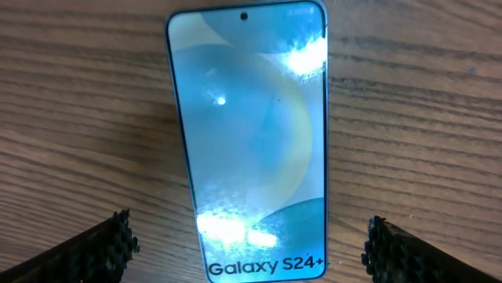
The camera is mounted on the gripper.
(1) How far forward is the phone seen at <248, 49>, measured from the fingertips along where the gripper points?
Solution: 54 millimeters ahead.
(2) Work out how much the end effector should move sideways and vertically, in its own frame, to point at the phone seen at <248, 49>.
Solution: You'd move 1 millimeter left and 58 millimeters up.
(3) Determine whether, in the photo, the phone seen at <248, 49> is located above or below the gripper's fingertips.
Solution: In the photo, the phone seen at <248, 49> is above the gripper's fingertips.
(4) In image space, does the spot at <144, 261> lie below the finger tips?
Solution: Yes.
